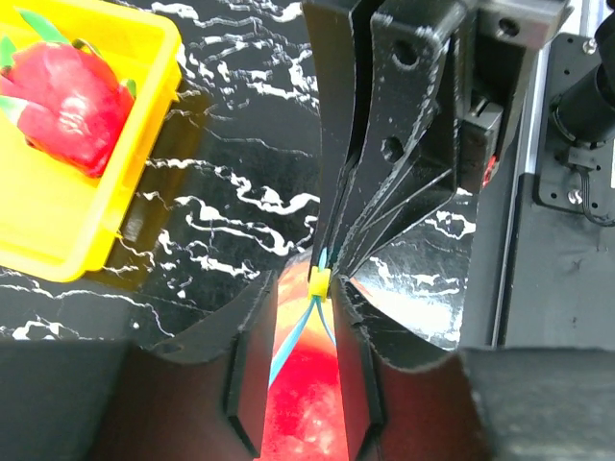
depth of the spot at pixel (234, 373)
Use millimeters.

70 mm

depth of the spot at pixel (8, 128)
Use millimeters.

373 mm

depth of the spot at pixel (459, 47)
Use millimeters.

101 mm

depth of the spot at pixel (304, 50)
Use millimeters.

401 mm

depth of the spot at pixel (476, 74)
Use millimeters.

131 mm

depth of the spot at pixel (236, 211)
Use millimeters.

362 mm

